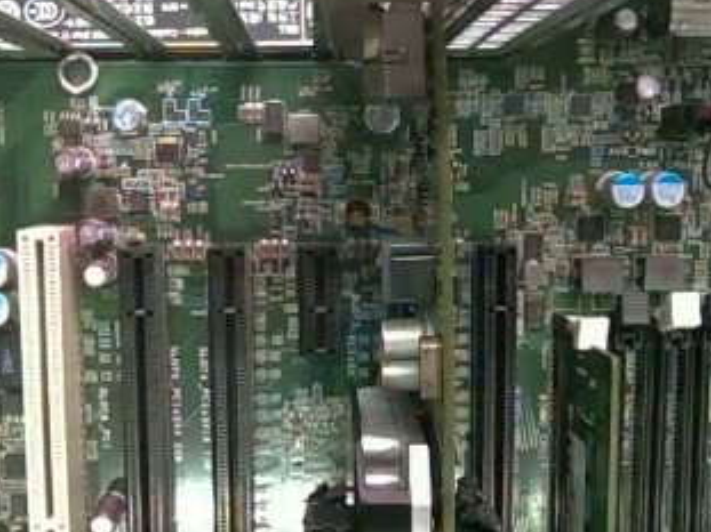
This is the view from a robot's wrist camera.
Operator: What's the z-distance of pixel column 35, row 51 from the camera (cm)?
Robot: around 19.5 centimeters
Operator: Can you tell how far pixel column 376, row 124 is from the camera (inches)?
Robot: around 8.2 inches
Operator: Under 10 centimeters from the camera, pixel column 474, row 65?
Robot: no
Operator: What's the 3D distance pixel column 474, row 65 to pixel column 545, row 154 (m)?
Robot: around 0.027 meters
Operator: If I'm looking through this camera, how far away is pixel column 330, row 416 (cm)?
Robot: around 21.6 centimeters
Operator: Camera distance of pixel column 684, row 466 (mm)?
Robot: around 218 millimeters
